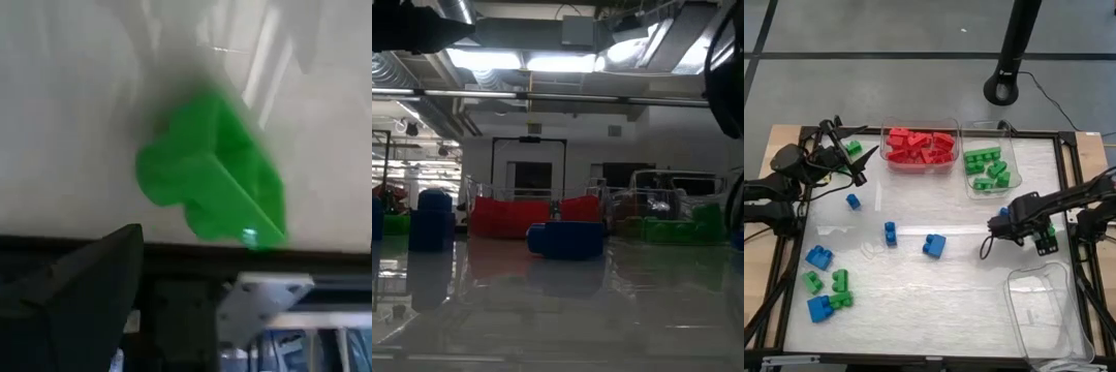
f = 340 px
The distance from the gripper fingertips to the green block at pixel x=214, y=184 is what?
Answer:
About 2.4 cm
